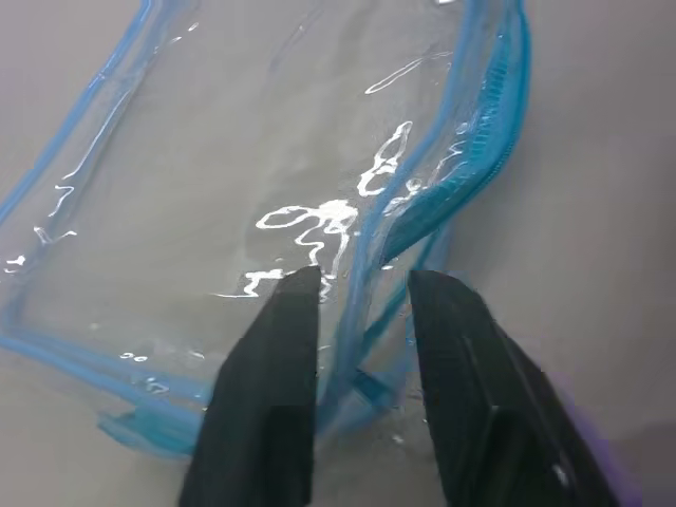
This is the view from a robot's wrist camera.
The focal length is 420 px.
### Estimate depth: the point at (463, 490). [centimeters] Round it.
6

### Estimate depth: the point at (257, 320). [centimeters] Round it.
7

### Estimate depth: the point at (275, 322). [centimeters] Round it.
7

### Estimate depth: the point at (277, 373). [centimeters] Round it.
6

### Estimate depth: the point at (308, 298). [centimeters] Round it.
8

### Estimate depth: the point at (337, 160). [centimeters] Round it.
14

